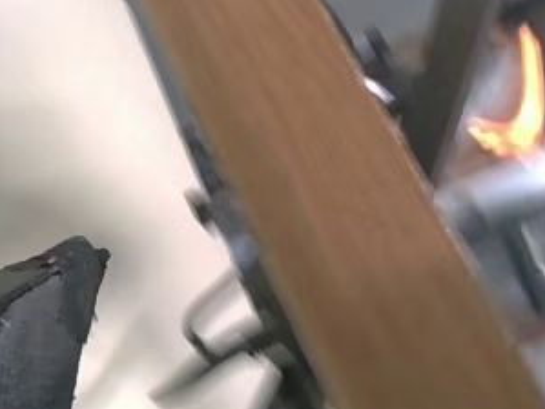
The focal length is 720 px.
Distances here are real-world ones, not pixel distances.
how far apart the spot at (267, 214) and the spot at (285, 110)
1.7 centimeters
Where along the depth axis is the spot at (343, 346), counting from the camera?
9.9 centimeters
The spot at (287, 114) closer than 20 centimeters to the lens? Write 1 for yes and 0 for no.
1
